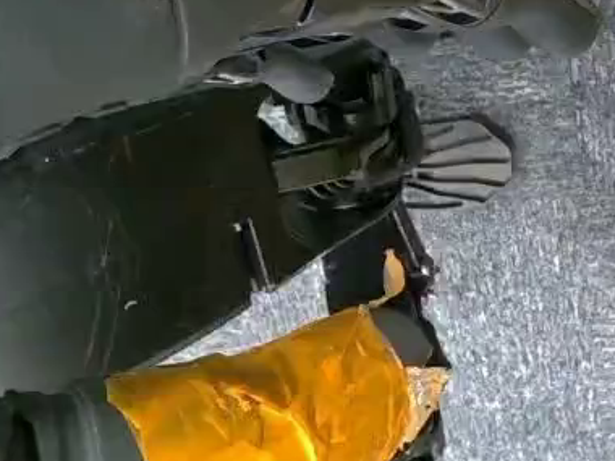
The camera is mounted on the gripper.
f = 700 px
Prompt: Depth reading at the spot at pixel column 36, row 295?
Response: 24.7cm

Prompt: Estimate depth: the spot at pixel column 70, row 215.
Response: 24.8cm

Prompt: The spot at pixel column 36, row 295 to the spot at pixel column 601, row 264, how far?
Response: 63.4cm

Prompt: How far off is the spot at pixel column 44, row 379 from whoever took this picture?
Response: 25.6cm

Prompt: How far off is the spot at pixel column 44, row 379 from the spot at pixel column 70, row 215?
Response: 5.8cm

